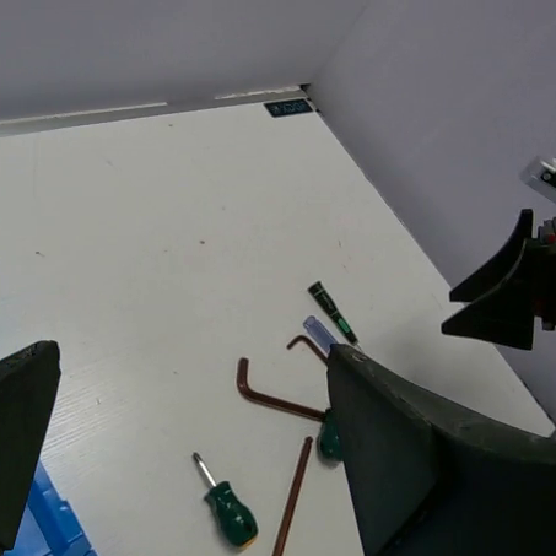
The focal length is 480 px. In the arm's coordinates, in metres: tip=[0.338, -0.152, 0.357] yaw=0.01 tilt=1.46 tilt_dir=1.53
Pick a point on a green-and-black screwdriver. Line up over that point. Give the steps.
Green-and-black screwdriver: at (237, 524)
Where the gripper would land: (54, 503)
Offset right in the image ≈ 0.172 m
Offset up in the image ≈ -0.003 m
Image right, in the arm's axes = (cos(yaw), sin(yaw)) = (cos(0.01), sin(0.01)) = (1.000, 0.010)
Image up, in the arm's axes = (-sin(yaw), cos(yaw)) = (-0.010, 1.000)
Move = offset right × image right + offset up × image up = 0.172 × (1.000, 0.010) + (-0.003) × (-0.010, 1.000) = (0.172, -0.001) m
Target = tip + move = (0.338, -0.152) + (0.172, -0.001) = (0.510, -0.153) m
Length of the move = √(0.172² + (-0.001)²) = 0.172 m
Lined up before moving (within 0.02 m)? 0.172 ≥ 0.02, so no
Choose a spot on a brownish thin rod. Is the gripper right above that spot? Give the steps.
Brownish thin rod: at (257, 398)
Where the gripper would land: (54, 503)
Offset right in the image ≈ 0.209 m
Offset up in the image ≈ 0.134 m
Image right, in the arm's axes = (cos(yaw), sin(yaw)) = (cos(0.01), sin(0.01)) = (1.000, 0.010)
Image up, in the arm's axes = (-sin(yaw), cos(yaw)) = (-0.010, 1.000)
Move = offset right × image right + offset up × image up = 0.209 × (1.000, 0.010) + 0.134 × (-0.010, 1.000) = (0.208, 0.136) m
Target = tip + move = (0.338, -0.152) + (0.208, 0.136) = (0.546, -0.016) m
Length of the move = √(0.208² + 0.136²) = 0.249 m
Lined up (within 0.02 m)? 0.249 ≥ 0.02, so no
